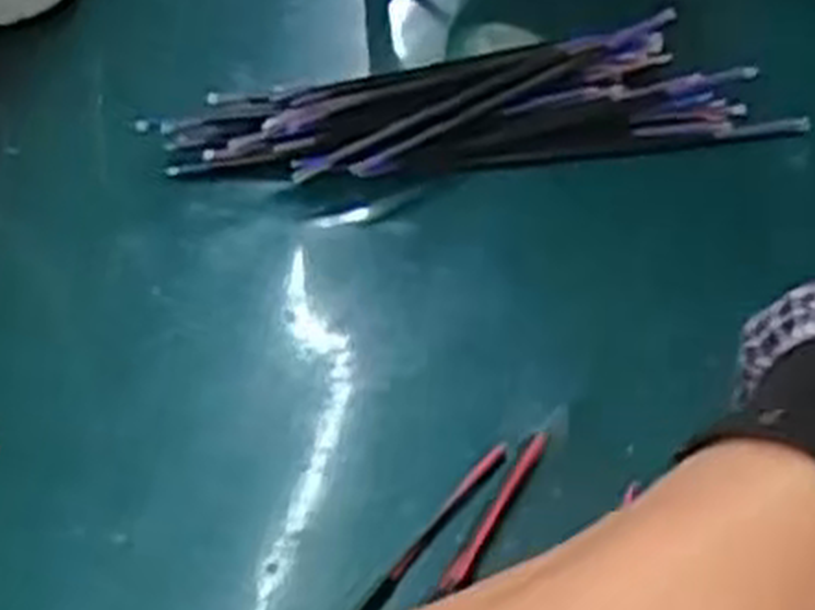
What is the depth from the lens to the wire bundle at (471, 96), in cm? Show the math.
Edges: (158, 136), (757, 68)
Real span parallel to the image plane ≈ 21.0 cm
Span in pixels = sqrt((757 - 158)^2 + (136 - 68)^2) = 603 px
Focal length ≈ 1320 px
Depth = focal length * real span / span in pixels = 1320 * 21.0 / 603 = 46.0 cm
